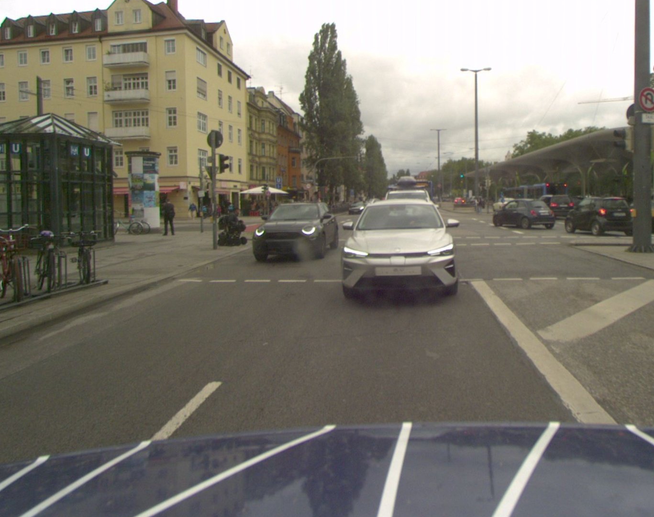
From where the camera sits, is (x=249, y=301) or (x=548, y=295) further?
(x=249, y=301)

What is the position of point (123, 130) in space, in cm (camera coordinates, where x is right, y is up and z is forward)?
(-1868, 1231, 4435)

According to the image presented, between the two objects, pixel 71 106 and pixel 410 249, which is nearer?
pixel 410 249

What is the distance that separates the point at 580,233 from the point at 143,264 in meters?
16.6

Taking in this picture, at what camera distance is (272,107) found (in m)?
61.7

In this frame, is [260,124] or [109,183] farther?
[260,124]

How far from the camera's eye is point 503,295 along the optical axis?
6869 mm

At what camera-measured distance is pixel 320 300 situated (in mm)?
7620

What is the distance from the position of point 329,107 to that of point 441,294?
65023mm

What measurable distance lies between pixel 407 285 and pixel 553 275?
4.15 m

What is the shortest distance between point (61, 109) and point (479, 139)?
41.6m

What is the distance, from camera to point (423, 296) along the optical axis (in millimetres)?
6021

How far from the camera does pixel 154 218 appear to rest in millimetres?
23853

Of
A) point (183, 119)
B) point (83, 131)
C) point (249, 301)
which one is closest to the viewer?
point (249, 301)

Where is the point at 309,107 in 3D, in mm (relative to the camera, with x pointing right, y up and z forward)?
(-2403, 24504, 69944)

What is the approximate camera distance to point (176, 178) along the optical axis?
143 feet

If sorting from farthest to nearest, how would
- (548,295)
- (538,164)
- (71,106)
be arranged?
(538,164) > (71,106) > (548,295)

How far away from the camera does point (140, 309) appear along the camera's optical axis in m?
7.88

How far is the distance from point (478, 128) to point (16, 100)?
46.9 meters

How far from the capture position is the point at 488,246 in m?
13.3

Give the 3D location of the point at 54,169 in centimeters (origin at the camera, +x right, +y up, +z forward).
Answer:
(-750, 263, 1379)

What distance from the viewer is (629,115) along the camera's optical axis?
9.39 m

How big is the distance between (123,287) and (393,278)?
6089mm
